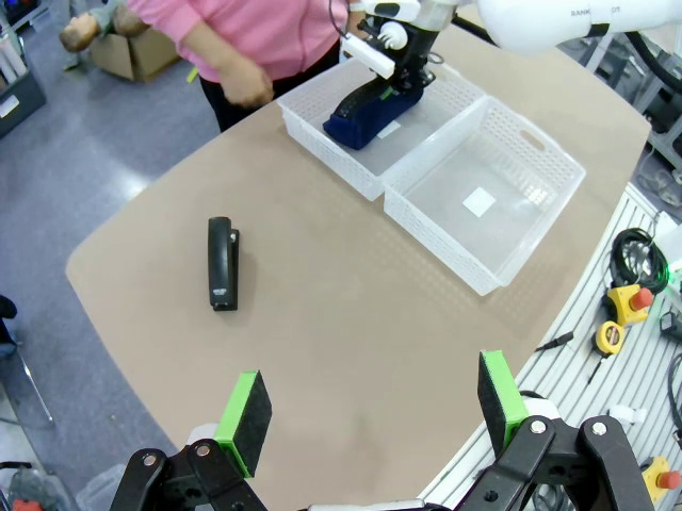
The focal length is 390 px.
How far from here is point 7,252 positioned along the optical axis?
145.2 cm

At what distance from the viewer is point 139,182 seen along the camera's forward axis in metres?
1.65

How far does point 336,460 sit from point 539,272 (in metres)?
0.40

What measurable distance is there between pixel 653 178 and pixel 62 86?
397.7 centimetres

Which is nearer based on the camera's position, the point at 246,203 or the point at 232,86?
the point at 246,203

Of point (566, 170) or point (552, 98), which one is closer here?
point (566, 170)

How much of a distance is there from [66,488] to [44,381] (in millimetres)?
459

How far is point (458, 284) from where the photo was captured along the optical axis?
529mm

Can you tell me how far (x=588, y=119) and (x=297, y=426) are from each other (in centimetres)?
84.5

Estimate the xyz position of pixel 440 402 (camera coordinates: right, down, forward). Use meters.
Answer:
(0.124, 0.180, 0.461)

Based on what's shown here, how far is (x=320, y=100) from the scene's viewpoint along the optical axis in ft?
2.03

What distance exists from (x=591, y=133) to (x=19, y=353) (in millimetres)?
2179

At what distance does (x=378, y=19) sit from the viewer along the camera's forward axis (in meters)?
0.44

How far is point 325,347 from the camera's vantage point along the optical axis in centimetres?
48.4

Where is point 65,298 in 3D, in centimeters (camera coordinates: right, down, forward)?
(-121.6, 16.0, 138.5)

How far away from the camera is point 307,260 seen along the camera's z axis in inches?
20.95

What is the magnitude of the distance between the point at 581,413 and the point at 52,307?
1894 mm

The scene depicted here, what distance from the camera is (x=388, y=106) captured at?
610 millimetres

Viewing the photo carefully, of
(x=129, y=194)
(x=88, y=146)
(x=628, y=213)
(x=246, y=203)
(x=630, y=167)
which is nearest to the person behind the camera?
(x=246, y=203)

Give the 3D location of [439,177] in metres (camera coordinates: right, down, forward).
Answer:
(0.155, -0.137, 0.601)

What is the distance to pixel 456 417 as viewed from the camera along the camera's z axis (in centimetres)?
45.3

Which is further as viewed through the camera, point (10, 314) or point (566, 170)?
point (10, 314)

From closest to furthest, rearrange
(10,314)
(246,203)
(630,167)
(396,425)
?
(396,425) → (246,203) → (630,167) → (10,314)
